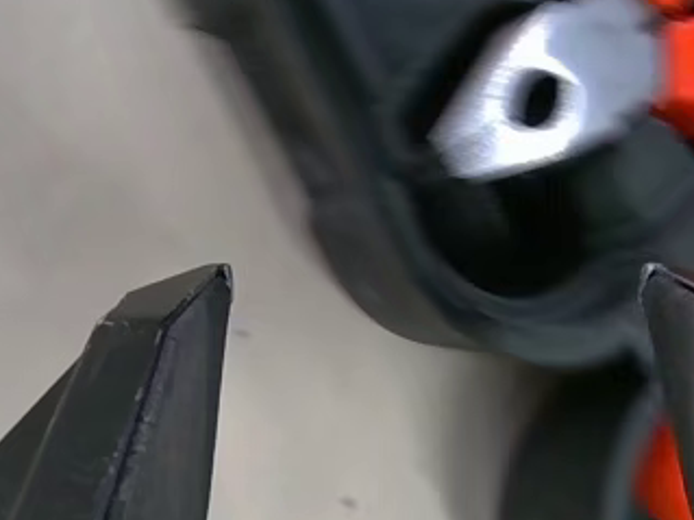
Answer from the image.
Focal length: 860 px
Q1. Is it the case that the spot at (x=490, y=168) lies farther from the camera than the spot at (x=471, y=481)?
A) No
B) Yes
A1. A

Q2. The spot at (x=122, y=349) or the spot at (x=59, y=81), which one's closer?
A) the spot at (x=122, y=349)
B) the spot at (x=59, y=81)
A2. A

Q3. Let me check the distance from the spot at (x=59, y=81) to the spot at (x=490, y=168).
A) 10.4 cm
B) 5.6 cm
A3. B

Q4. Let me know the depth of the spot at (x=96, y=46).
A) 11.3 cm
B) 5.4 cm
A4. A

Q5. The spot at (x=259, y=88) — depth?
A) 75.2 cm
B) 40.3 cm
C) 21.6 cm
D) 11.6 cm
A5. D

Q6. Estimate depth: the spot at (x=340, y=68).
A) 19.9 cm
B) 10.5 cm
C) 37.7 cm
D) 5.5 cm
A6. B

